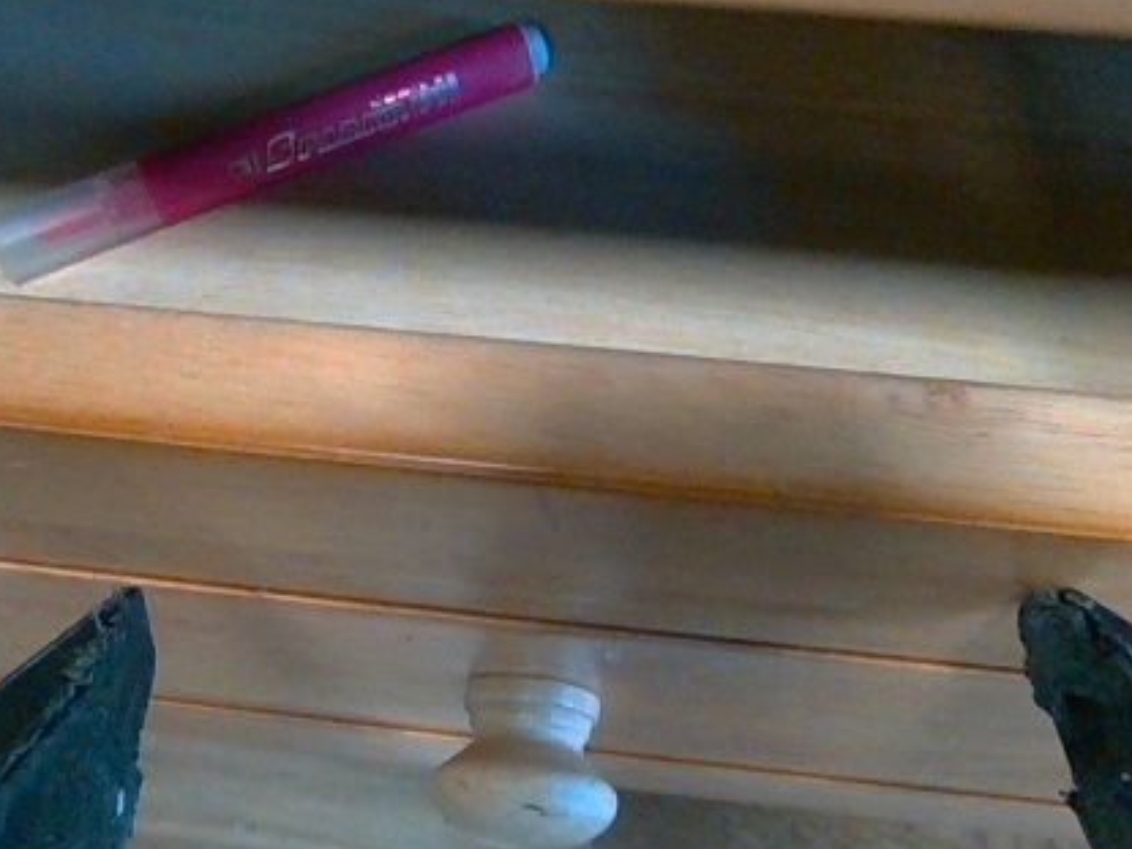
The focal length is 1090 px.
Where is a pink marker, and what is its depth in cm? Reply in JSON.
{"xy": [265, 151], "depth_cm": 23.2}
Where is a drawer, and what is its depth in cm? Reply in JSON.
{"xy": [486, 416], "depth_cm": 8.9}
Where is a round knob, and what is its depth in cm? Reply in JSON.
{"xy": [530, 754], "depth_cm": 12.8}
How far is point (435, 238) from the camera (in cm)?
22.9
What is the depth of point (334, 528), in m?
0.100
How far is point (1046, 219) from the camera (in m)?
0.233
